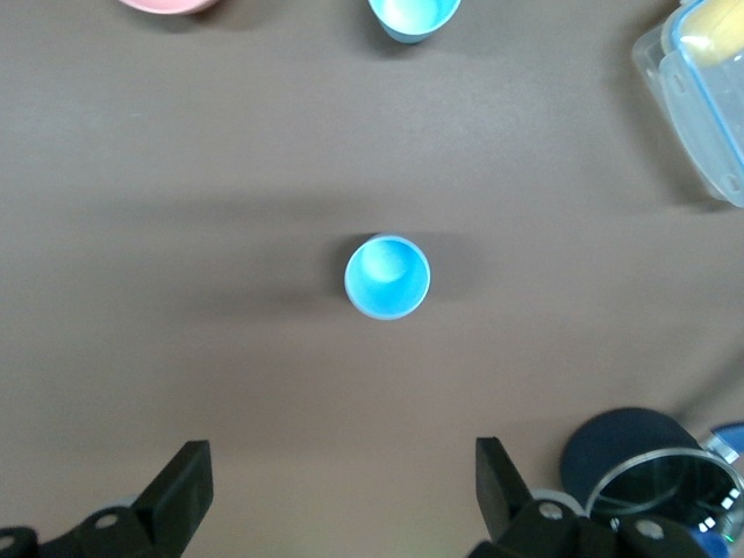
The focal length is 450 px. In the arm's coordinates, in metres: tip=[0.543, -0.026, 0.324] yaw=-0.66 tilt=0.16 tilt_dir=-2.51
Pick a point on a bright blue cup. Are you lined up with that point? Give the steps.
Bright blue cup: pixel (388, 273)
Where the gripper would land: (374, 255)
Gap right in the picture ≈ 0.015 m
Gap up in the picture ≈ -0.019 m
Picture right, in the arm's axes = (cos(yaw), sin(yaw)) = (cos(-0.66), sin(-0.66)) = (0.790, -0.613)
Picture up, in the arm's axes = (-sin(yaw), cos(yaw)) = (0.613, 0.790)
Move = gap right × picture right + gap up × picture up = 0.015 × (0.790, -0.613) + (-0.019) × (0.613, 0.790) = (0.000, -0.024) m
Goal = tip + move = (0.543, -0.026) + (0.000, -0.024) = (0.543, -0.050) m
Length of the move = √(0.000² + (-0.024)²) = 0.024 m
Lined up (within 0.02 m)? 0.024 ≥ 0.02, so no
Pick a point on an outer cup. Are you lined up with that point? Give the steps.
Outer cup: pixel (629, 462)
Where the gripper would land: (374, 255)
Gap right in the picture ≈ 0.262 m
Gap up in the picture ≈ -0.206 m
Picture right, in the arm's axes = (cos(yaw), sin(yaw)) = (cos(-0.66), sin(-0.66)) = (0.790, -0.613)
Picture up, in the arm's axes = (-sin(yaw), cos(yaw)) = (0.613, 0.790)
Move = gap right × picture right + gap up × picture up = 0.262 × (0.790, -0.613) + (-0.206) × (0.613, 0.790) = (0.081, -0.323) m
Goal = tip + move = (0.543, -0.026) + (0.081, -0.323) = (0.624, -0.349) m
Length of the move = √(0.081² + (-0.323)²) = 0.333 m
Lined up (within 0.02 m)? 0.333 ≥ 0.02, so no
